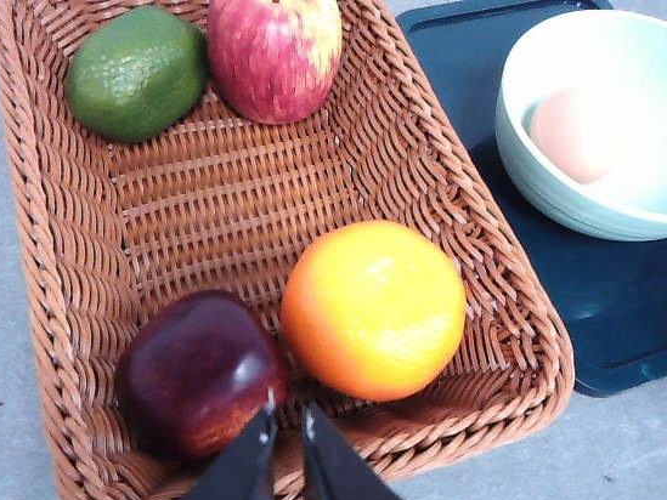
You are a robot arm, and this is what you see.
Suppose a calibration error shifted a marker from the orange fruit at (373, 296) to the dark red glossy fruit at (198, 370). In which direction is the shift, right or left?
Answer:
Left.
Leaving out the nearer of the egg at (576, 126) and the orange fruit at (373, 296) to the camera, is the orange fruit at (373, 296) the one left?
Answer:
No.
In a re-render with exponential distance fog, which would show stronger contrast, the dark red glossy fruit at (198, 370) or the egg at (576, 126)?
Answer:
The dark red glossy fruit.
With left and right reversed by mistake, which of the dark red glossy fruit at (198, 370) or the orange fruit at (373, 296) would be picked as 'the one on the left'?
Answer:
The orange fruit.
Which way should I slide the picture under the crop box to centre the egg at (576, 126), left or right?
Answer:
Left.
Dragging the egg at (576, 126) to the left in the image: away from the centre or toward the centre?
Answer:
Toward the centre.
